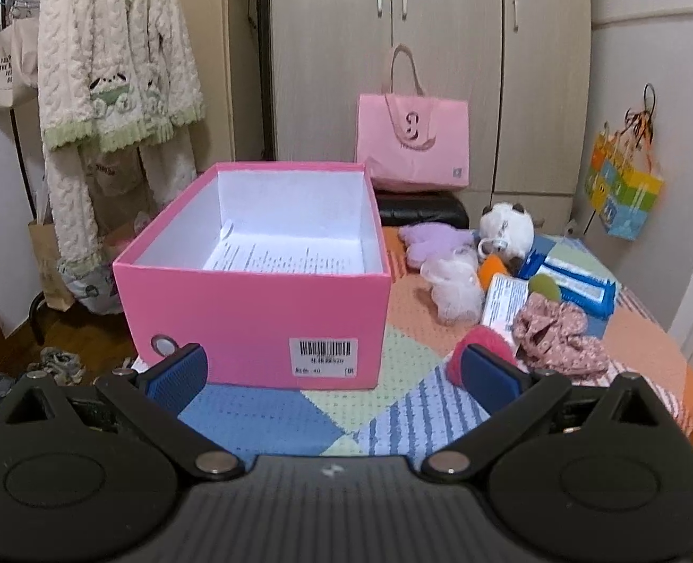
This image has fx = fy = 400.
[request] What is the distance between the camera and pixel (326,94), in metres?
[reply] Looks like 1.06 meters.
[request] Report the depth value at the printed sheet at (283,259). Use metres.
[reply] Close to 0.50 meters.
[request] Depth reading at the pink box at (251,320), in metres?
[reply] It's 0.27 meters away.
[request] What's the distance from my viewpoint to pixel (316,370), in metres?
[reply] About 0.30 meters.
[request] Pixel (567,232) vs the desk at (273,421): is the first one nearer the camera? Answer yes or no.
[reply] no
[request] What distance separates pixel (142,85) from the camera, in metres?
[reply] Its depth is about 0.87 meters.
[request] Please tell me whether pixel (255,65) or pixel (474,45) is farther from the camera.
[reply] Farther: pixel (255,65)
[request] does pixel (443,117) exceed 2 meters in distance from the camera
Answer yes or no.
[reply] no
